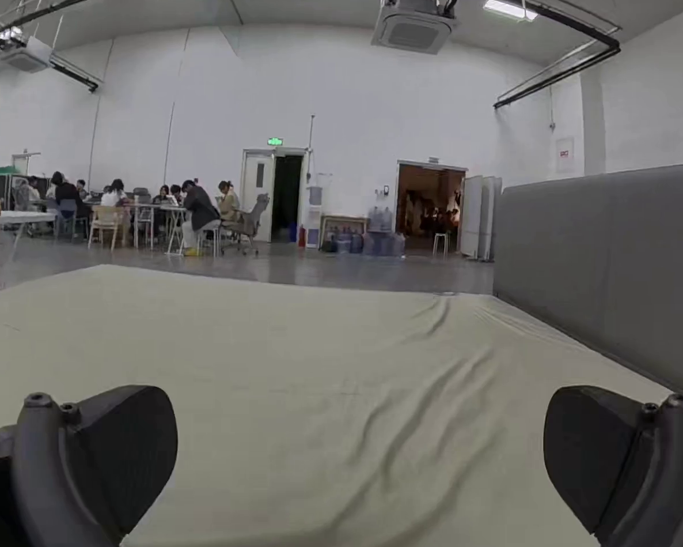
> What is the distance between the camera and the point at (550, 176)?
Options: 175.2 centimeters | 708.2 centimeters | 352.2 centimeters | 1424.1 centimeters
708.2 centimeters
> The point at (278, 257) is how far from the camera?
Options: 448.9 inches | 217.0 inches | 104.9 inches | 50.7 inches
217.0 inches
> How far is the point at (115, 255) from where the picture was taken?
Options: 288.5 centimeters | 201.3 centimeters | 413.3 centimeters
413.3 centimeters
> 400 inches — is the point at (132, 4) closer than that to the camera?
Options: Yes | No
Yes
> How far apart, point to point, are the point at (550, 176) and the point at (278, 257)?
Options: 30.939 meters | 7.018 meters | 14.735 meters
7.018 meters
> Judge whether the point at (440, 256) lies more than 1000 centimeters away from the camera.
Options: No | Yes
No
